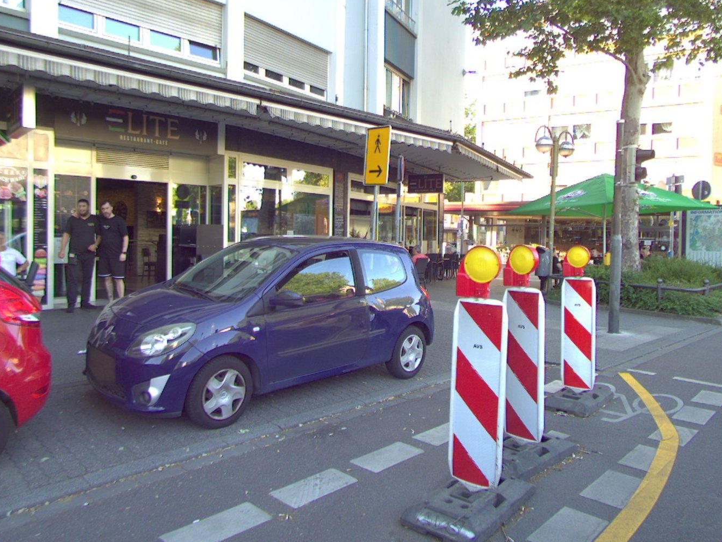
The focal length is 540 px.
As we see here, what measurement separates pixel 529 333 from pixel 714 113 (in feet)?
91.0

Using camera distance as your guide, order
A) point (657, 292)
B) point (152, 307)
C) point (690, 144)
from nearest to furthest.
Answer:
point (152, 307) → point (657, 292) → point (690, 144)

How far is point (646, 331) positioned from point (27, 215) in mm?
10017

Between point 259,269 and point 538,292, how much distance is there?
7.78ft

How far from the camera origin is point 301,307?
189 inches

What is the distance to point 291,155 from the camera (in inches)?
479

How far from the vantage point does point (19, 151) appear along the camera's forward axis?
8064 mm

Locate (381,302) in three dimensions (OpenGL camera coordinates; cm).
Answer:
(20, -30, -544)

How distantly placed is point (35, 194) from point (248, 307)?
5923mm

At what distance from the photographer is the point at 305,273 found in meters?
6.00

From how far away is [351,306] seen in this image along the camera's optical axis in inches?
205

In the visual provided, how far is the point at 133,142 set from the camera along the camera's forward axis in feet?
30.9

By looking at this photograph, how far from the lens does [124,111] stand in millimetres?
9141

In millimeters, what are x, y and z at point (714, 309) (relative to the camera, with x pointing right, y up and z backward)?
(6587, -684, -10464)

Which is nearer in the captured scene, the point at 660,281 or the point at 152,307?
the point at 152,307

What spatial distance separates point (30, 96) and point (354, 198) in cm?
946

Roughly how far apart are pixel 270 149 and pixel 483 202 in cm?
2333

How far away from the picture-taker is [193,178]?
35.8 ft

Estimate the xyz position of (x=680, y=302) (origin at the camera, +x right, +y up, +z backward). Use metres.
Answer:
(6.15, -0.57, -10.78)

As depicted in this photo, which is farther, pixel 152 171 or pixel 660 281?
pixel 660 281

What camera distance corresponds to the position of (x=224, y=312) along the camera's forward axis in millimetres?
4240

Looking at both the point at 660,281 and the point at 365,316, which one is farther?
the point at 660,281

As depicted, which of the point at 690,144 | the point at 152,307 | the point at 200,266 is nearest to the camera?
the point at 152,307
